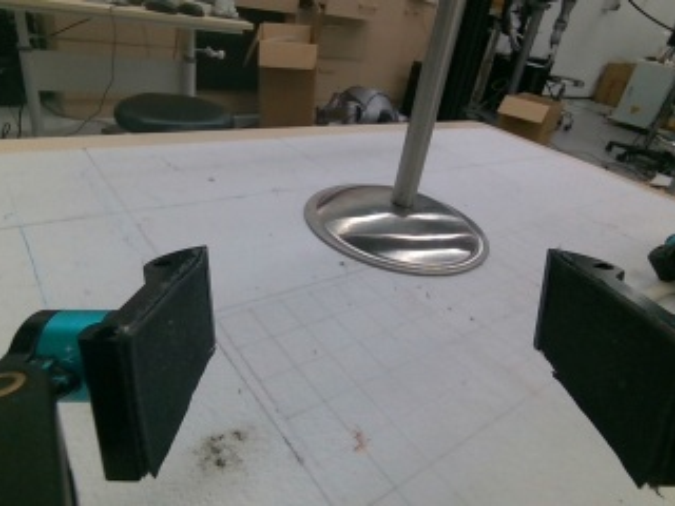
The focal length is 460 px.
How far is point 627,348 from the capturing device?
74 millimetres

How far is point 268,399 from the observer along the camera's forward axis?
202 millimetres

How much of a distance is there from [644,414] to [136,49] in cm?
227.0

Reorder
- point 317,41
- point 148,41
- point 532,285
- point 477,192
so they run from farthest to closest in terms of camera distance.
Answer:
point 317,41
point 148,41
point 477,192
point 532,285

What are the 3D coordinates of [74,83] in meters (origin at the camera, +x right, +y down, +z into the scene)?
(-1.015, -0.656, 1.743)

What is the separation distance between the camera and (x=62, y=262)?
260 mm

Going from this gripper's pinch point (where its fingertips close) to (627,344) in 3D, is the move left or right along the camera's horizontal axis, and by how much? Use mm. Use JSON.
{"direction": "right", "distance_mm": 39}

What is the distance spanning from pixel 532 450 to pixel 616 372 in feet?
0.483

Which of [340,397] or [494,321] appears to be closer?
[340,397]

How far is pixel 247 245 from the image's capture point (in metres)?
0.310

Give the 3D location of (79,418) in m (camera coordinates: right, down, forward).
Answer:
(-0.102, 0.065, 0.178)

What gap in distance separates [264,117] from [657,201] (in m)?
1.980

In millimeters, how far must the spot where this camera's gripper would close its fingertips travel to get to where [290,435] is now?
104

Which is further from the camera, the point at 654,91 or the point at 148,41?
the point at 654,91

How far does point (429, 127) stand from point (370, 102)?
7.760 feet

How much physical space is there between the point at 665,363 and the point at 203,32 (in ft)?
7.793

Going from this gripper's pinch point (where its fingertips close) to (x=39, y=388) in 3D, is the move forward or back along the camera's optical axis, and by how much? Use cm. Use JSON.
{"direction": "back", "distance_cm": 5.6}

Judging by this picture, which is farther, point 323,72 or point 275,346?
point 323,72

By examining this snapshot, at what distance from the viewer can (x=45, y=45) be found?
1.784 metres

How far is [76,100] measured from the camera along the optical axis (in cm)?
182.0

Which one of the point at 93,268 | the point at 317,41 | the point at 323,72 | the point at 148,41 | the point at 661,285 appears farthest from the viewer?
the point at 323,72

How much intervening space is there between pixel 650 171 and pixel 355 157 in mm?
3198

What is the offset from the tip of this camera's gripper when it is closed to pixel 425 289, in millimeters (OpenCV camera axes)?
(49, 17, 184)

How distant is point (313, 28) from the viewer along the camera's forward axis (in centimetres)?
256.7

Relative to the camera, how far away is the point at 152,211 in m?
0.327

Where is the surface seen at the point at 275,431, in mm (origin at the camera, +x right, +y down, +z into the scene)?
(-26, 74, 188)

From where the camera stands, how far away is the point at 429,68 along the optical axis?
12.27 inches
